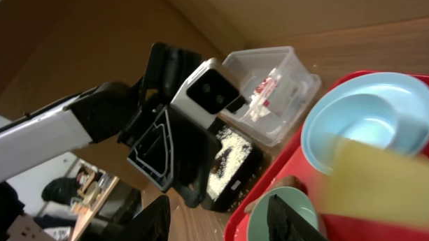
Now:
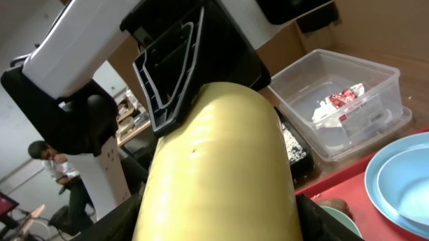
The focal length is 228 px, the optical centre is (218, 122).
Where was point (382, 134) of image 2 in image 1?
[305, 103]
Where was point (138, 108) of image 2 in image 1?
[98, 170]
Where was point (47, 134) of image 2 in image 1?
moved
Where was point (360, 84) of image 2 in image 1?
[275, 69]
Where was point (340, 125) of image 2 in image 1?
[269, 110]
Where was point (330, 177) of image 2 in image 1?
[277, 158]
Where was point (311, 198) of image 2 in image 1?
[270, 185]
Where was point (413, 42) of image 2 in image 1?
[300, 21]
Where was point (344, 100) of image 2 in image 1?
[268, 87]
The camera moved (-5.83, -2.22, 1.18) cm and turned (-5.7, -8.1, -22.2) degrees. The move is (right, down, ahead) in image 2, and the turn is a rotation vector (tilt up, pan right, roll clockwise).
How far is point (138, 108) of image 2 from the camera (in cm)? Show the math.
Same point in image 1: (98, 170)
Lens distortion: small
With the camera's turn undone = (98, 170) rotated by (5.7, 8.1, 22.2) degrees = (132, 106)
Disparity in x = 132 - 138 = -6 px, too small to triangulate
Depth: about 235.8 cm
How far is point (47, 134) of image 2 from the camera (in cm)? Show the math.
Same point in image 1: it moved, so can't triangulate
Depth: about 28.7 cm
